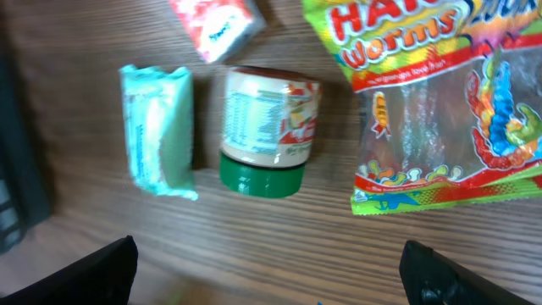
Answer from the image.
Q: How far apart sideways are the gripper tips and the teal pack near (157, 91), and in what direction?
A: left by 10 cm
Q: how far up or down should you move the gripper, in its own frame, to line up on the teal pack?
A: up by 2 cm
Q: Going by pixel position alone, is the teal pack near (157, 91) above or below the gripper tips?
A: above
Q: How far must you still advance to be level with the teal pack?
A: 16 cm
